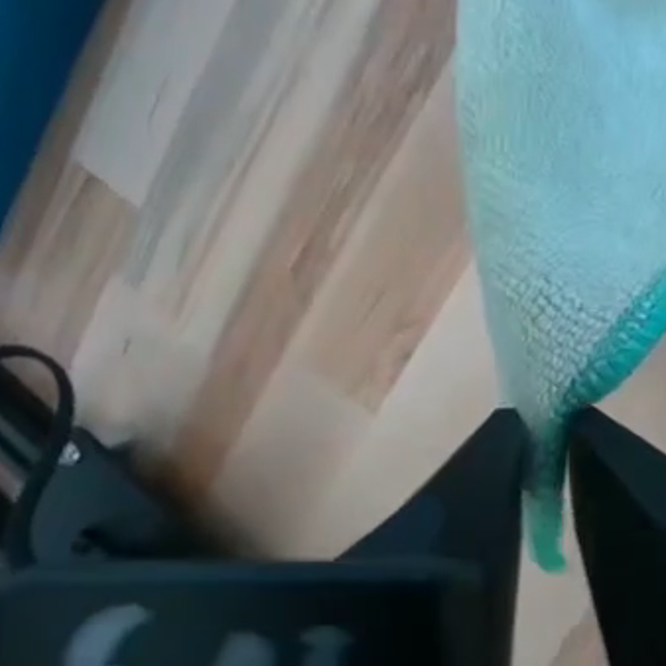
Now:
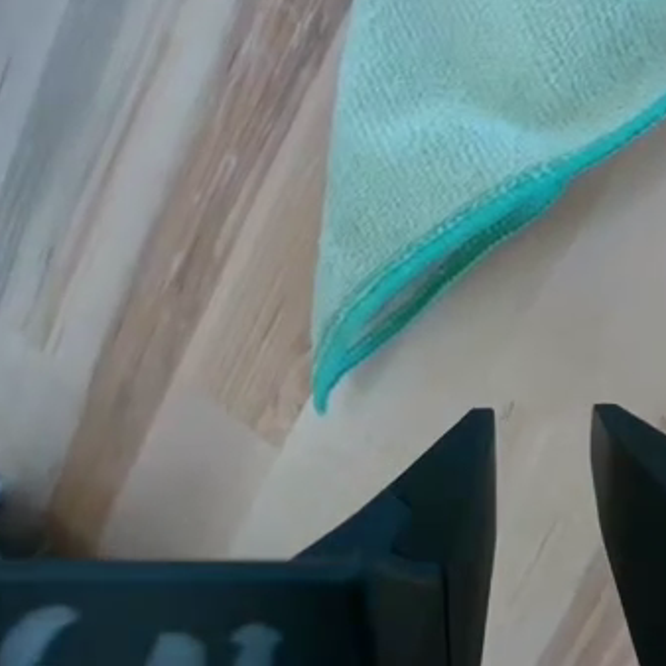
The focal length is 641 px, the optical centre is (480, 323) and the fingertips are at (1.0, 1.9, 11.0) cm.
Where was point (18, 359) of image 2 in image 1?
[155, 328]
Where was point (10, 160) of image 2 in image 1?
[161, 160]
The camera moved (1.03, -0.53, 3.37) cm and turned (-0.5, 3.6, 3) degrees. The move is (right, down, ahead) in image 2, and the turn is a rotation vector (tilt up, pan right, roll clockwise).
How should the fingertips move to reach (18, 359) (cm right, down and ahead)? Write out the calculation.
Match in image 1: (155, 328)
Lens distortion: small
Without the rotation = (155, 328) rotated by (0.5, -3.6, -3) degrees = (103, 341)
Shift in x = 103 − 18 = 85 px
Pixels from centre = 103 − 480 = -377 px
Depth = (focal length × move right − pixels from centre × move ahead) / shift = (641 × 1.03 − (-377) × 3.37) / 85 = (660.23 − (-1270.49)) / 85 = 1930.72 / 85 = 22.7 cm
Right of the camera ≈ -16.6 cm
Down from the camera ≈ 1.3 cm
From the fingertips = (right, down, depth) − fingertips = (-16.6, 1.3, 22.7) − (1.0, 1.9, 11.0) = (-17.6, -0.6, 11.7) cm
Is that point where the fingertips would close? no
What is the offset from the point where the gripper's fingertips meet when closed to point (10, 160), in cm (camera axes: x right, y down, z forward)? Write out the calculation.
Match in image 1: (161, 160)
Lens distortion: small
Without the rotation = (161, 160) rotated by (0.5, -3.6, -3) degrees = (100, 167)
Shift in x = 100 − 10 = 90 px
Pixels from centre = 100 − 480 = -380 px
Depth = (focal length × move right − pixels from centre × move ahead) / shift = (641 × 1.03 − (-380) × 3.37) / 90 = (660.23 − (-1280.6)) / 90 = 1940.83 / 90 = 21.6 cm
Right of the camera ≈ -16.1 cm
Down from the camera ≈ -5.6 cm
From the fingertips = (right, down, depth) − fingertips = (-16.1, -5.6, 21.6) − (1.0, 1.9, 11.0) = (-17.1, -7.5, 10.6) cm
Is that point where the fingertips would close? no
